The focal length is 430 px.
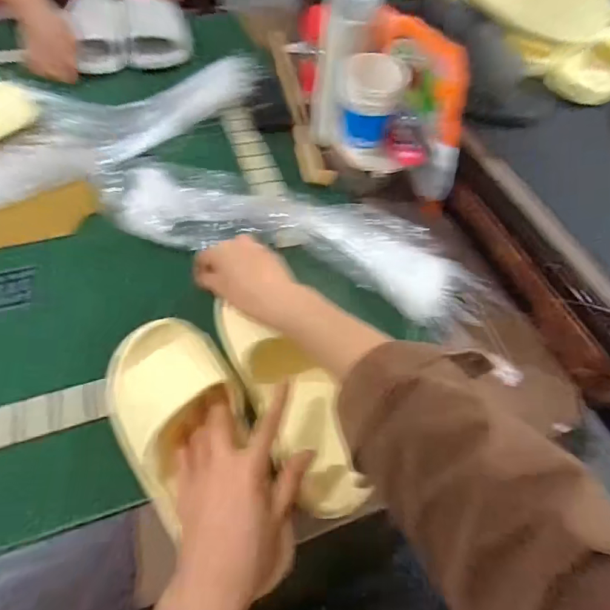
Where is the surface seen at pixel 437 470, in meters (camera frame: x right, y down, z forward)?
(0.080, 0.100, 0.265)

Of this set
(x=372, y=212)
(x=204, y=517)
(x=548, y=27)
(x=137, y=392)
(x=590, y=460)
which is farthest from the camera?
(x=590, y=460)

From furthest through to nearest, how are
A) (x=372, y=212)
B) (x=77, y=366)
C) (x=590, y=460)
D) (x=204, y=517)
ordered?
(x=590, y=460) > (x=372, y=212) > (x=77, y=366) > (x=204, y=517)

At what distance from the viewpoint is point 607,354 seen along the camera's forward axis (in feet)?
1.444

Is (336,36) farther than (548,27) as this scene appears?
No

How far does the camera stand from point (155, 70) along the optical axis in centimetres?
77.4

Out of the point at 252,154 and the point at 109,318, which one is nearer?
the point at 109,318

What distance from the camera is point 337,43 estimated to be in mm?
562

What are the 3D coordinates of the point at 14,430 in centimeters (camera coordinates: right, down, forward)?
(-26.6, 11.5, 39.6)

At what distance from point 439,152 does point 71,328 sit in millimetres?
492

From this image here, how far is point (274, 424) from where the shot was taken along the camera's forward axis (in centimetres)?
35.4

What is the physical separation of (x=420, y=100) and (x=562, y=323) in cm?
30.4

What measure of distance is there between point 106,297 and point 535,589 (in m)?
0.494

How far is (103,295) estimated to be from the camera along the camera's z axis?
52.3 centimetres

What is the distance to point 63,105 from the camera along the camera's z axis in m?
0.661

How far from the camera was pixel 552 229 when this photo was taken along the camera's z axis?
1.508 ft

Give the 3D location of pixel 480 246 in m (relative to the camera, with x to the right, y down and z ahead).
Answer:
(0.235, -0.079, 0.569)

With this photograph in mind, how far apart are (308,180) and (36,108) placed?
430mm

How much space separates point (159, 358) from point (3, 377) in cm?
18.9

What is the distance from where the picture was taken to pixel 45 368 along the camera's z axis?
477 mm

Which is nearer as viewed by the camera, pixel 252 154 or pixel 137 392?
pixel 137 392

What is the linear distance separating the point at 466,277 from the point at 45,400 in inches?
18.38

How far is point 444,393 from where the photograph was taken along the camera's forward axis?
0.280 m
